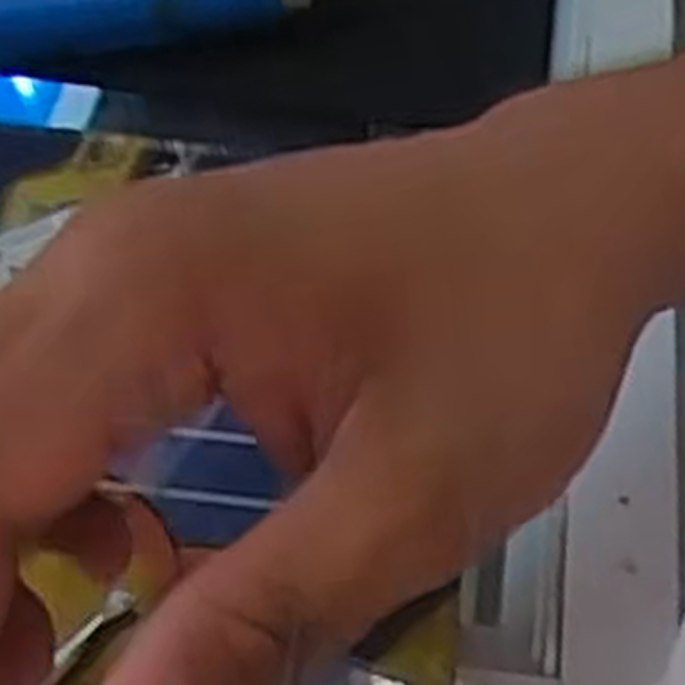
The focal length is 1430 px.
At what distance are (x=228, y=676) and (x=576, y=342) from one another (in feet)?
0.238

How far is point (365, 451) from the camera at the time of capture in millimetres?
200

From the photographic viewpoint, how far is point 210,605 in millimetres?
193

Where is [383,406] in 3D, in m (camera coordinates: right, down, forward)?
(0.006, 0.009, 0.204)

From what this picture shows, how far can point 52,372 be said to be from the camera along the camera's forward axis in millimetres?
200

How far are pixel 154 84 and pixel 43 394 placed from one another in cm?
23.3

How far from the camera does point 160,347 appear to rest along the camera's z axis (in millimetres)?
200

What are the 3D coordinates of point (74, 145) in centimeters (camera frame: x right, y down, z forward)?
(-7.4, -5.4, 39.4)

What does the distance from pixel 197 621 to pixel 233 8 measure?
26.4 cm

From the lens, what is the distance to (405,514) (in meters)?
0.197

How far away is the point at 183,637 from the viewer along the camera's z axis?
0.191 m

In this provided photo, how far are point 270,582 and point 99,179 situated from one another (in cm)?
21.5

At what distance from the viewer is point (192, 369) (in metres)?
0.204

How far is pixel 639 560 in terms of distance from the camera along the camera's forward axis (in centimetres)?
31.6

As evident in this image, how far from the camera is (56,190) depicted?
1.250 feet

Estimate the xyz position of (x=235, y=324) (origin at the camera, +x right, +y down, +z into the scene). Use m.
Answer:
(-0.015, -0.003, 0.204)
